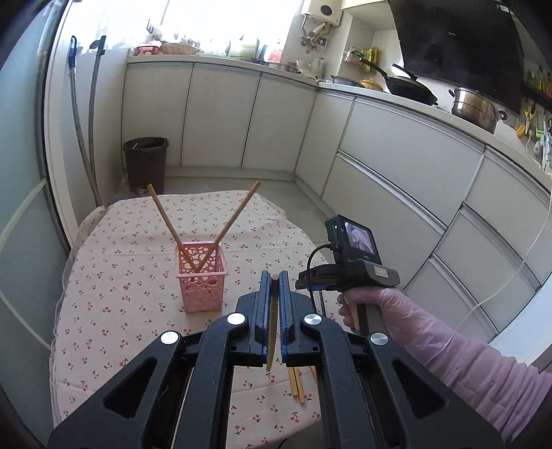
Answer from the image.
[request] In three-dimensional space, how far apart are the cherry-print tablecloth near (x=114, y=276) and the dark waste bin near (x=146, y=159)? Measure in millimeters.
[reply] 728 mm
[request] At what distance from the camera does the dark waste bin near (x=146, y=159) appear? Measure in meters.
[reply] 0.84 m
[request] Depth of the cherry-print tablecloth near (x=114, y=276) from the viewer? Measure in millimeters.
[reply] 323 mm
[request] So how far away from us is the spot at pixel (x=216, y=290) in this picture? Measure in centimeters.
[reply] 31 cm
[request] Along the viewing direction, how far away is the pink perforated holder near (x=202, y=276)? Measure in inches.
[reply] 11 in
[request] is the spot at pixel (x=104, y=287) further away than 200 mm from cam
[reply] yes
